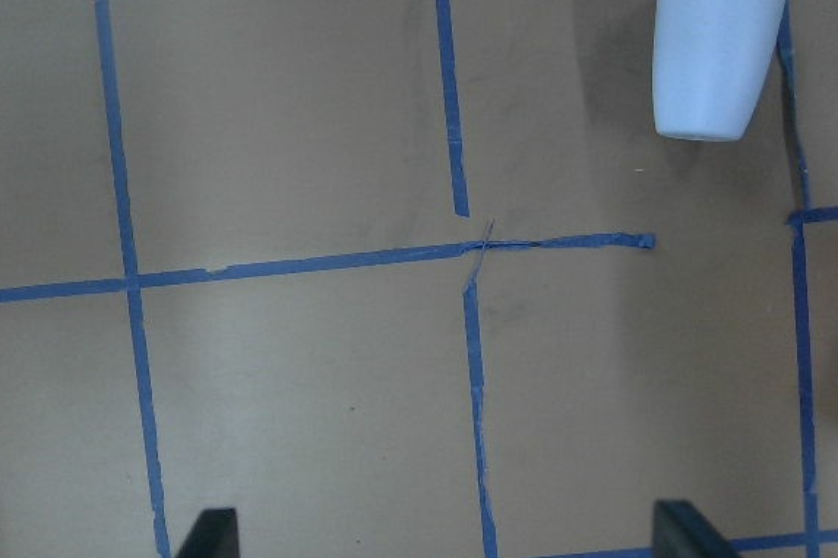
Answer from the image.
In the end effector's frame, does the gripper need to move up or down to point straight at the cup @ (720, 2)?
up

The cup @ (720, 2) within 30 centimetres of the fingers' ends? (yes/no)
no

